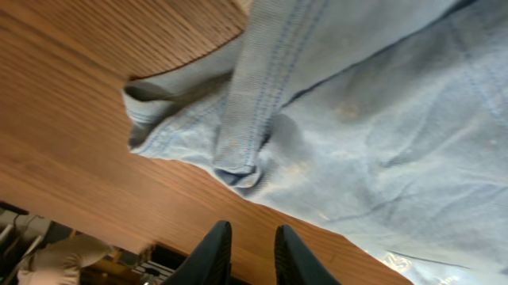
gripper tip distance to the dusty blue garment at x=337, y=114	6.5 centimetres.
